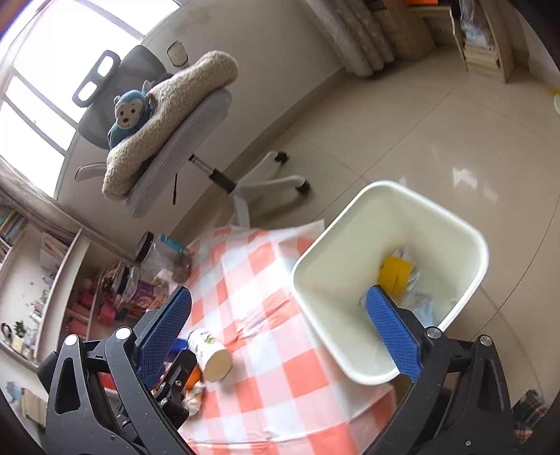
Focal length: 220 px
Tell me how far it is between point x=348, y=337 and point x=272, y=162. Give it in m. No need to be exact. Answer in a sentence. Measured in 3D, the distance from point x=348, y=337 to point x=272, y=162 is 0.92 metres.
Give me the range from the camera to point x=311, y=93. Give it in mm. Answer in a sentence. From where the picture was taken, point x=311, y=93 is about 1150 millimetres away.
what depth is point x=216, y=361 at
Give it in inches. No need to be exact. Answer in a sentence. The estimated depth of point x=216, y=361 from the camera is 11 inches.
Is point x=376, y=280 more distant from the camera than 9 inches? Yes
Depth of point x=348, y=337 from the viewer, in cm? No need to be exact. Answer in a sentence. The depth of point x=348, y=337 is 28 centimetres.
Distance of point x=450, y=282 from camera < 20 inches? Yes
